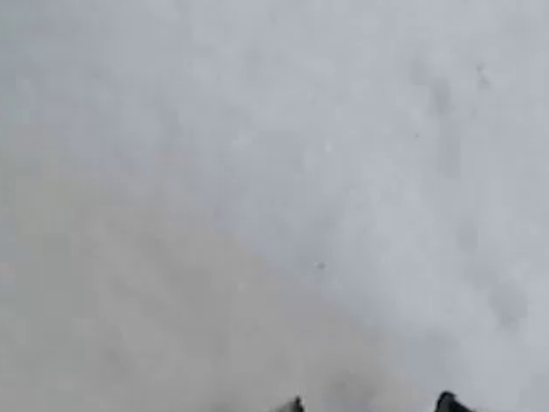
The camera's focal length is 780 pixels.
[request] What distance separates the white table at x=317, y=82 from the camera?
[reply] 13.5 cm from the camera.
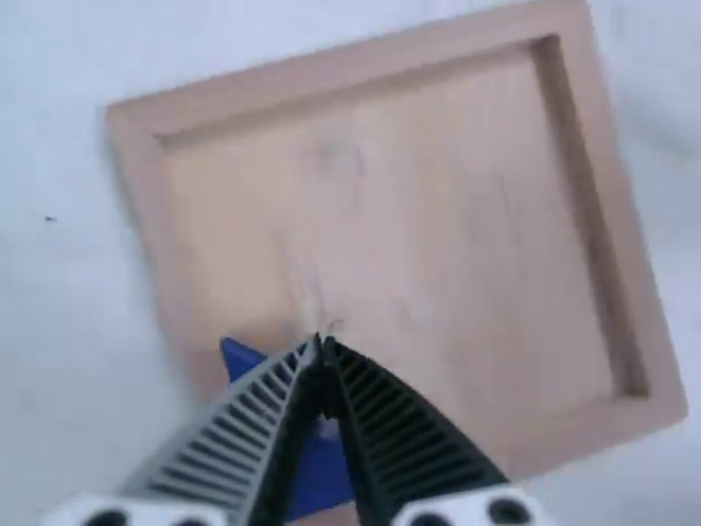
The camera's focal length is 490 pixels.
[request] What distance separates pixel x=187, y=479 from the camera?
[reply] 8.3 cm from the camera.
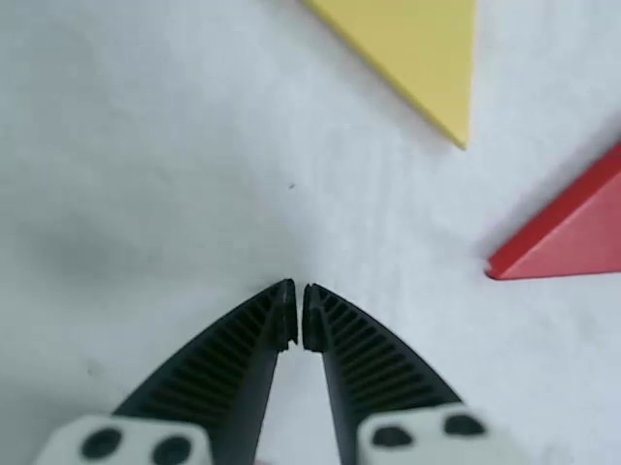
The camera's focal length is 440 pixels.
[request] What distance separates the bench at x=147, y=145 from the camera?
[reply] 11.0 cm from the camera.
